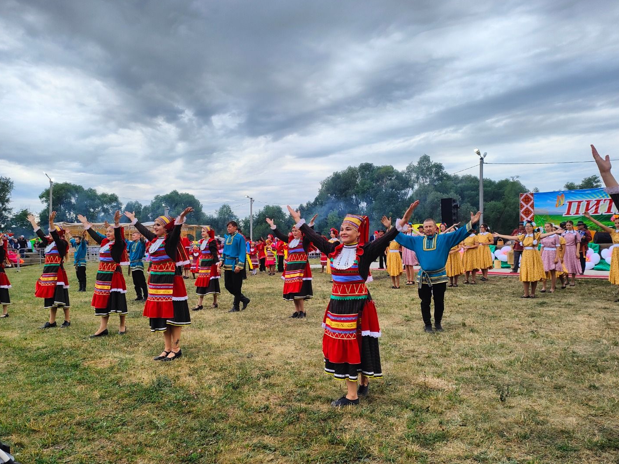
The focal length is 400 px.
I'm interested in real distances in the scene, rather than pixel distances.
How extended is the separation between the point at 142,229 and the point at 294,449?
15.5ft

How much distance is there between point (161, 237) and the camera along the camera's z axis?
615 cm

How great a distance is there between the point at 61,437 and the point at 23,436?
359 mm

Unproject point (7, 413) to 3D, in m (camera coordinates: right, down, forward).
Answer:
(-3.26, 1.96, 4.16)

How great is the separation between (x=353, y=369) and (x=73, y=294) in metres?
12.3

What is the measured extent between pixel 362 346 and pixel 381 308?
574cm

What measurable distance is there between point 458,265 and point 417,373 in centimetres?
976

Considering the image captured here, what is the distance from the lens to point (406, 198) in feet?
190

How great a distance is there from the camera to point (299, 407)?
14.1ft

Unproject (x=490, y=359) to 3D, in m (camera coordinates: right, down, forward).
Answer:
(2.64, 1.87, 5.90)

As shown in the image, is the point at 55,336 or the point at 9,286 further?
the point at 9,286

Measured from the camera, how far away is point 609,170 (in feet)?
10.3

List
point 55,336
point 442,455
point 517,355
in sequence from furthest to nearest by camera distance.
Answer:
point 55,336 → point 517,355 → point 442,455

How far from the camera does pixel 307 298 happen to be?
9331 millimetres

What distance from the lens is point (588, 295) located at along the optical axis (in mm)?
11572

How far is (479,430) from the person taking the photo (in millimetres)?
3814

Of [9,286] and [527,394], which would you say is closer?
[527,394]

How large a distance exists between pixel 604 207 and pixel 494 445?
17.7 m

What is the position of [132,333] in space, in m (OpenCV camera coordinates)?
(-3.48, 2.01, 7.72)

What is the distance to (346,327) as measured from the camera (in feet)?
14.0

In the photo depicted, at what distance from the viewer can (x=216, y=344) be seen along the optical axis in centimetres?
693

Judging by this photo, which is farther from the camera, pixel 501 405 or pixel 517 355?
pixel 517 355

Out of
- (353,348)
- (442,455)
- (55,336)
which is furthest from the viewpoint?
(55,336)
